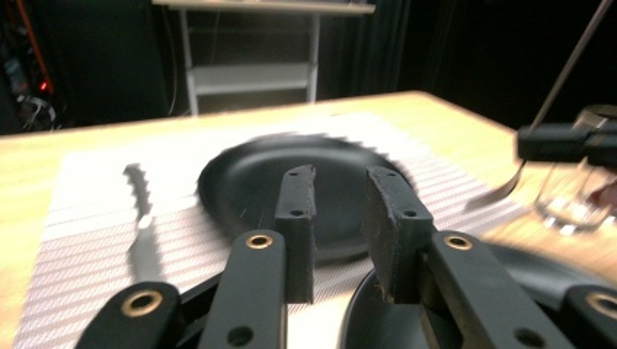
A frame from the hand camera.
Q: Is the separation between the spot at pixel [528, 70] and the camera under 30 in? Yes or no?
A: No.
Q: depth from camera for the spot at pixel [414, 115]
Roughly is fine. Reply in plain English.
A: Its depth is about 22 in.
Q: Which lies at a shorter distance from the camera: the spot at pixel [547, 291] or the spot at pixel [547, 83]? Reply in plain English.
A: The spot at pixel [547, 291] is nearer the lens.
